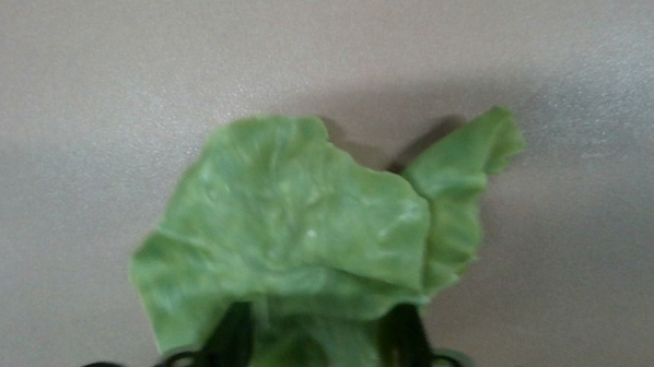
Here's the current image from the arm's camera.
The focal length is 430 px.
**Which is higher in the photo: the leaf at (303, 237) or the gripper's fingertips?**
the leaf at (303, 237)

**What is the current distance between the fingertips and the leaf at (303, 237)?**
0.053 metres

